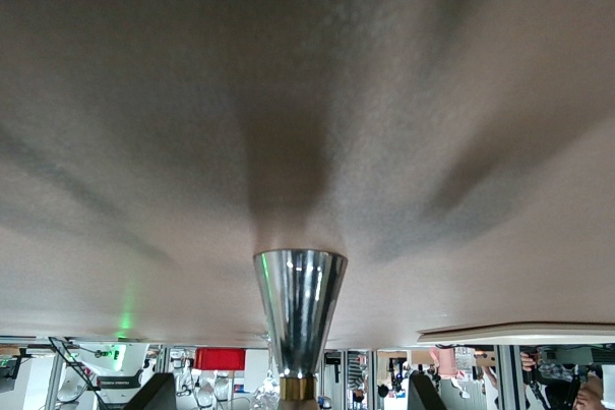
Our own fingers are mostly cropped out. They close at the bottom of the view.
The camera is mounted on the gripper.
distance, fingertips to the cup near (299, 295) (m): 0.05
